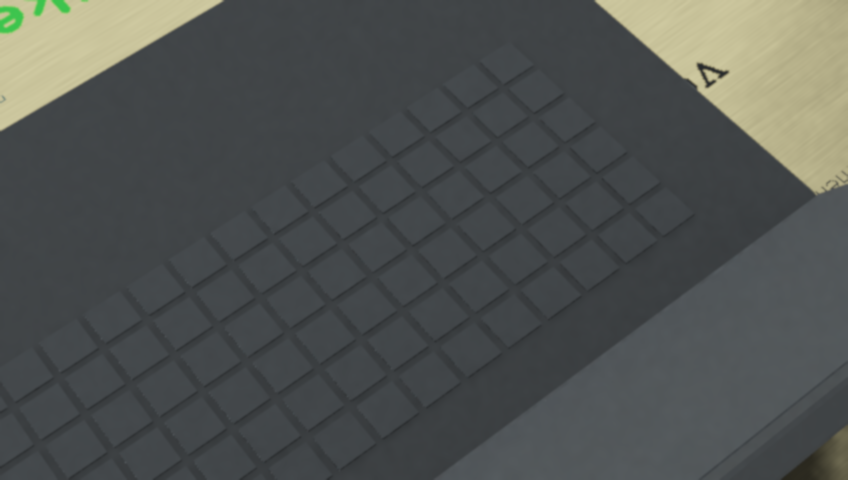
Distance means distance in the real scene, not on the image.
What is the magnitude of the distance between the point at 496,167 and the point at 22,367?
0.639 feet

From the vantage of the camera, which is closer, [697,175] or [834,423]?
[834,423]

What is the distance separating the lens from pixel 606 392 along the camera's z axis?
454 millimetres

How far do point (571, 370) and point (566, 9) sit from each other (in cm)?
17.1

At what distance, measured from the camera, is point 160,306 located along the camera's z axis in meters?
0.544

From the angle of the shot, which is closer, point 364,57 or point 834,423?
point 834,423

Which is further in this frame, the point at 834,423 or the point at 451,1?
the point at 451,1

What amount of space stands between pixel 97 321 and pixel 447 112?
0.161 m

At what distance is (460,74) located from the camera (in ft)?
1.958

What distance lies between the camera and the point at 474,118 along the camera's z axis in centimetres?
58.6

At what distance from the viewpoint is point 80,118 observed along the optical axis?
595mm

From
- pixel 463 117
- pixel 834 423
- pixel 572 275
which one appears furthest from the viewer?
pixel 463 117

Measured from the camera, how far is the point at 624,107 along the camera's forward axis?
0.585 m

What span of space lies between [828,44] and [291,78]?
22.6 cm

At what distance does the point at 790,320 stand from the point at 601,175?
18.7cm

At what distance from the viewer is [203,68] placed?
60.6 centimetres

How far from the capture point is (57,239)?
0.563 metres

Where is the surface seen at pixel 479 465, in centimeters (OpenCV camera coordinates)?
(1.8, 7.3, 47.2)

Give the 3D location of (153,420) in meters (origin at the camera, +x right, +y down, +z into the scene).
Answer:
(-0.097, 0.064, 0.520)

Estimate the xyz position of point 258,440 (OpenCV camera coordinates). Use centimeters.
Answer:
(-5.8, 7.1, 51.2)

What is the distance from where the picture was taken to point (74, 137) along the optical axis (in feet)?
1.934

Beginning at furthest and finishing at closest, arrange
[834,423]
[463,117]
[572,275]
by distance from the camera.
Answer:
[463,117] → [572,275] → [834,423]

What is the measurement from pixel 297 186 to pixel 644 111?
142 mm
